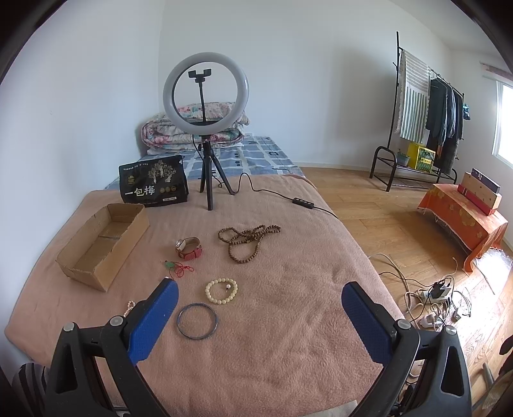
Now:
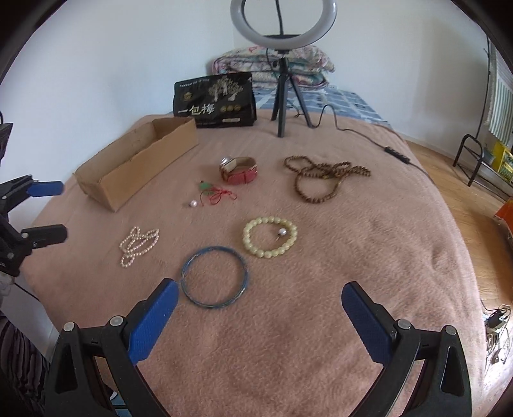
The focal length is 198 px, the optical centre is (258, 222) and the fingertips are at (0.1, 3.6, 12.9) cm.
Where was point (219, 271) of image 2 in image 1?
[199, 318]
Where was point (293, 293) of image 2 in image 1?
[244, 319]
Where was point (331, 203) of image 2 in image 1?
[255, 260]
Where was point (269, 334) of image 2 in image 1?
[238, 343]
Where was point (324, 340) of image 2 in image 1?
[269, 338]
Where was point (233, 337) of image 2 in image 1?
[220, 350]
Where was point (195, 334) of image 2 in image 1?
[199, 355]
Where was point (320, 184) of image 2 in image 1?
[245, 248]
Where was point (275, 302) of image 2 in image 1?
[236, 326]
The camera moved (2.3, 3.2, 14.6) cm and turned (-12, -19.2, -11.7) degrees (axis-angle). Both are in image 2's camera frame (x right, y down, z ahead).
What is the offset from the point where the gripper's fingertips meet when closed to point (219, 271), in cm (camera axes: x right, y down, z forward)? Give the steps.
Match in image 1: (199, 318)
Lens distortion: too large to triangulate
Estimated depth ≈ 19.2 cm
Right of the camera ≈ -3.9 cm
Down from the camera ≈ 4.9 cm
Offset = (right, down, depth) - fingertips = (-3.9, 4.9, 19.2) - (0.1, 3.6, 12.9) = (-4.0, 1.3, 6.3) cm
Between the fingers? no
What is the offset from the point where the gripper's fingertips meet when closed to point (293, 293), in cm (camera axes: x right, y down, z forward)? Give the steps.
Match in image 1: (244, 319)
Lens distortion: too large to triangulate
Estimated depth ≈ 17.3 cm
Right of the camera ≈ 3.2 cm
Down from the camera ≈ 6.5 cm
Offset = (right, down, depth) - fingertips = (3.2, 6.5, 17.3) - (0.1, 3.6, 12.9) = (3.1, 2.9, 4.4) cm
Between the fingers? no
